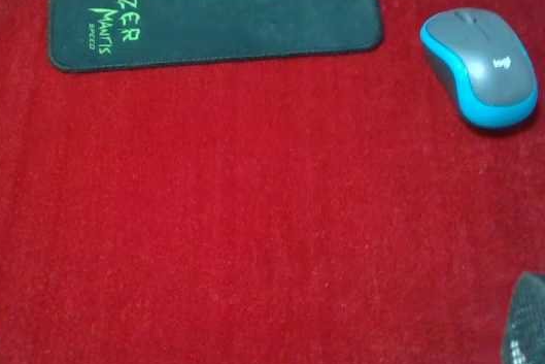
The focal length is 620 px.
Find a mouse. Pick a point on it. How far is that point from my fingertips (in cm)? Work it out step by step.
Where the fingertips would meet: at (238, 328), depth ~ 12.4 cm
Mouse: at (477, 56), depth ~ 40.6 cm
Forward = object depth - fingertip depth = 40.6 - 12.4 = 28.2 cm
Right of the fingertips ~ 16.1 cm
Down from the fingertips ~ -10.7 cm
Distance = sqrt(forward**2 + right**2 + down**2) = sqrt(28.2**2 + 16.1**2 + (-10.7)**2) = 34.2 cm
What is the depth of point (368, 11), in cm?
46.5
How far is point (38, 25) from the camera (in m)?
0.47
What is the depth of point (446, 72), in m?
0.42
